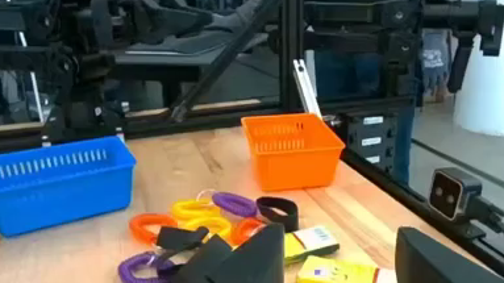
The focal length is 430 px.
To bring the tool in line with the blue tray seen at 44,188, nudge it left.
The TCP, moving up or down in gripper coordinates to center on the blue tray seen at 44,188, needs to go 4.6 in down.
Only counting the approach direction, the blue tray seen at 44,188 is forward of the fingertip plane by 12.4 in.
